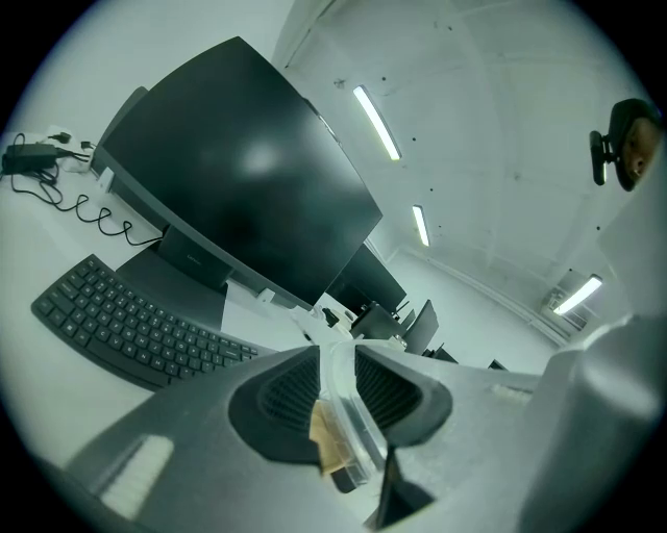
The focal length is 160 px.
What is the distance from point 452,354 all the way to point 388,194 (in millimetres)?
3632

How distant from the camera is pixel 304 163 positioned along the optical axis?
25.0 centimetres

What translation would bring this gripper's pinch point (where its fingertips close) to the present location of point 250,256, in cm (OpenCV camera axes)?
(-15.5, -7.2, 14.5)

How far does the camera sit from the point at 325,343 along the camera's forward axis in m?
0.474

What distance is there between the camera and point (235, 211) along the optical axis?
0.713 feet

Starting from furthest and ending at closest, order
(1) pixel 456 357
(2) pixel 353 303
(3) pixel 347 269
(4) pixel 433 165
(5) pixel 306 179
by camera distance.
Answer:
(1) pixel 456 357, (4) pixel 433 165, (2) pixel 353 303, (3) pixel 347 269, (5) pixel 306 179

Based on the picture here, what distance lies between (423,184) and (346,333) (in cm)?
310.9

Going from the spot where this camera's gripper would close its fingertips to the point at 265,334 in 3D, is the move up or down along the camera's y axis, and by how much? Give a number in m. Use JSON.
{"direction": "down", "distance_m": 0.110}

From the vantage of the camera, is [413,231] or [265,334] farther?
[413,231]

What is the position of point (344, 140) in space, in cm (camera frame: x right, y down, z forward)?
(19.1, -262.3, 270.4)

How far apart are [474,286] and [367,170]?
3.432m

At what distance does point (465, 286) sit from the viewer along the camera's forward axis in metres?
2.854

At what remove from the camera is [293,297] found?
1.084 ft

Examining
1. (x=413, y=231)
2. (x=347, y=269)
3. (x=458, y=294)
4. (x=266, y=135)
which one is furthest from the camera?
(x=413, y=231)

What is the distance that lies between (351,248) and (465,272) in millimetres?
3967

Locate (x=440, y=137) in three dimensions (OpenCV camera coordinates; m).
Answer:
(1.495, -1.849, 1.604)

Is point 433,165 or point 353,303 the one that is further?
point 433,165

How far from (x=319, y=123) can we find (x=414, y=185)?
3176mm

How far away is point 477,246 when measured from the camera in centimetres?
254.8

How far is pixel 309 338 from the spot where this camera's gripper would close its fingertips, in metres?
0.438

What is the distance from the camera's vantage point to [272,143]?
20.8 centimetres

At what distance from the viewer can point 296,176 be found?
251 millimetres

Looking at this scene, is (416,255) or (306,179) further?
(416,255)

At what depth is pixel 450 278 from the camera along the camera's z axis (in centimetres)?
311.4

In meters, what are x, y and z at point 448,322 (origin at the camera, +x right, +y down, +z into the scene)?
(2.298, 1.111, 2.690)

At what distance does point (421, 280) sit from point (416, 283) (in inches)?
5.81

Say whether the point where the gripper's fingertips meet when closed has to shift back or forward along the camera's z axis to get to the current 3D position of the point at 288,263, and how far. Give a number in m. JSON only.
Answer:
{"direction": "forward", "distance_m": 0.190}
